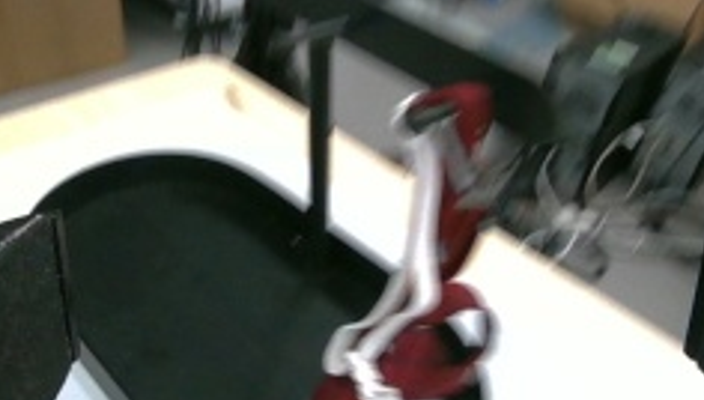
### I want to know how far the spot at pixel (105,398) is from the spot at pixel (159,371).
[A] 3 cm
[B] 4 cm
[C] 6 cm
A

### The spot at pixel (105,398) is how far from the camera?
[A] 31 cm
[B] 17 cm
A

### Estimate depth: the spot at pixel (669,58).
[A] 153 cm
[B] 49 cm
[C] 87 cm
A

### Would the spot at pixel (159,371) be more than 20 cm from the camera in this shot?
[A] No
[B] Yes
B

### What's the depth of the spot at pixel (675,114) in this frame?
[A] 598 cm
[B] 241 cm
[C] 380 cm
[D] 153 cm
D

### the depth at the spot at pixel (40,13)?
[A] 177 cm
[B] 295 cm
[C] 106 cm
A

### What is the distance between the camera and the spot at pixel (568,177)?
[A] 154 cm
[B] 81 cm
A

